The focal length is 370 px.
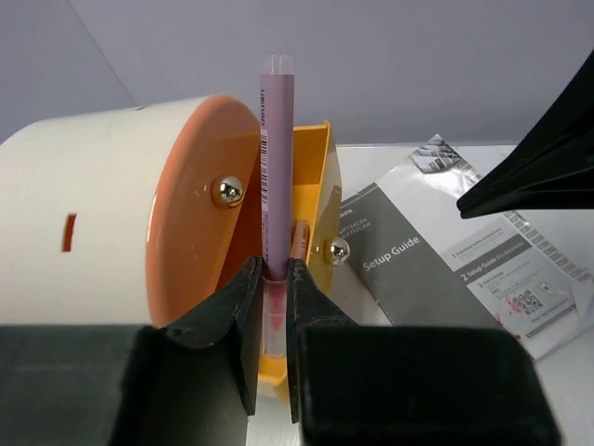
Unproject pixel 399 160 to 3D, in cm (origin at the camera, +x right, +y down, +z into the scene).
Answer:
(14.3, -8.6, 51.0)

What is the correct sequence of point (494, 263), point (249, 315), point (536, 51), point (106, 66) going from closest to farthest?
point (249, 315) → point (494, 263) → point (536, 51) → point (106, 66)

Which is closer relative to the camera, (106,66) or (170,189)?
(170,189)

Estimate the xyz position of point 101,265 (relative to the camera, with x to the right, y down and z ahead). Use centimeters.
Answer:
(-10.7, 2.3, 19.7)

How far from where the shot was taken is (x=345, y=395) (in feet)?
0.100

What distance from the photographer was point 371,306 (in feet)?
1.295

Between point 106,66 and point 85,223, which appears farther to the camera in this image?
point 106,66

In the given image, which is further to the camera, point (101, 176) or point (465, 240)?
point (465, 240)

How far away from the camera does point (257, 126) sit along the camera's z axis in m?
0.318

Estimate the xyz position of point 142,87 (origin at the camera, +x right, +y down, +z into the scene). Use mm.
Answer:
(-251, -221, 588)

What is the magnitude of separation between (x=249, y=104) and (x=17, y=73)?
0.300 metres

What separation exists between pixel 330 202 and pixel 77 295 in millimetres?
195

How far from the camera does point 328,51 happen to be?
48.6 centimetres

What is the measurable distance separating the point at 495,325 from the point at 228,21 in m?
0.474

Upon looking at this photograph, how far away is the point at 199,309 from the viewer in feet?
0.300

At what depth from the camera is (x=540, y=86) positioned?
472 mm

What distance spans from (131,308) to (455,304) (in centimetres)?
30.6

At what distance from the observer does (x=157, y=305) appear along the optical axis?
191 millimetres

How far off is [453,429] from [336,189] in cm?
31.2

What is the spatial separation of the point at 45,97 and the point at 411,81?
486 millimetres

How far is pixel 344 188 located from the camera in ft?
1.643

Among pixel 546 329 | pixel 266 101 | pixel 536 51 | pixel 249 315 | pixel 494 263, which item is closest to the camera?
pixel 249 315

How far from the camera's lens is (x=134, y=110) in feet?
0.875
